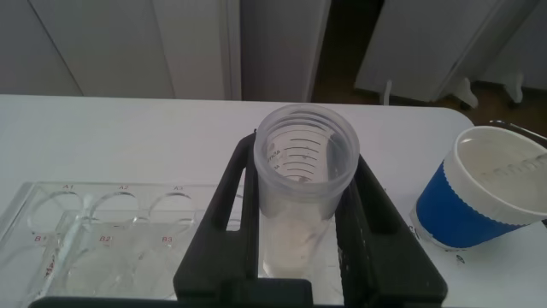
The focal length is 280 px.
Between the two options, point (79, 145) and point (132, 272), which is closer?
point (132, 272)

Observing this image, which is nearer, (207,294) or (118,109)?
(207,294)

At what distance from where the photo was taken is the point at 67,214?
236mm

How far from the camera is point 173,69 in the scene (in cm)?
103.0

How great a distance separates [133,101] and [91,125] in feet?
0.175

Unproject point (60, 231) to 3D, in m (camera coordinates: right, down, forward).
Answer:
(-0.174, 0.061, 0.226)

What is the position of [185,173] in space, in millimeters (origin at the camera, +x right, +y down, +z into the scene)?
(-84, 16, 271)

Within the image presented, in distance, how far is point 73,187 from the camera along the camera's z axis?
9.98 inches

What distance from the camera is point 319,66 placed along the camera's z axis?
5.376 ft

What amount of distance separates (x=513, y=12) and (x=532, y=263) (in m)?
1.372

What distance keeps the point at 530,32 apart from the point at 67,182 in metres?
1.883

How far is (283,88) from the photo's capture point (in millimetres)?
1089

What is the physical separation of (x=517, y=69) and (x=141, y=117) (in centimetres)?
189.7

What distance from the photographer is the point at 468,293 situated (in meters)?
0.220

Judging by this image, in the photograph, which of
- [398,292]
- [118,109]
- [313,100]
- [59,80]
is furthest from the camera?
[313,100]

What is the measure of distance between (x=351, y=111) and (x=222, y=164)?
0.173 metres

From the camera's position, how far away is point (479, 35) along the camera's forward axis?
1.104 m

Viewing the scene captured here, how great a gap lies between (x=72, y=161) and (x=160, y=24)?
0.791 meters

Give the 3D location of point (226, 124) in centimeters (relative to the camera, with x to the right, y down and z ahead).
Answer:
(-5.0, -3.7, 31.4)

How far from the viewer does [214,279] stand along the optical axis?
0.213 ft

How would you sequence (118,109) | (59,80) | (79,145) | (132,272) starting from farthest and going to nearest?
1. (59,80)
2. (118,109)
3. (79,145)
4. (132,272)

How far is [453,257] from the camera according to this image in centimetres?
23.7

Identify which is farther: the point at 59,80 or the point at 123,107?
the point at 59,80
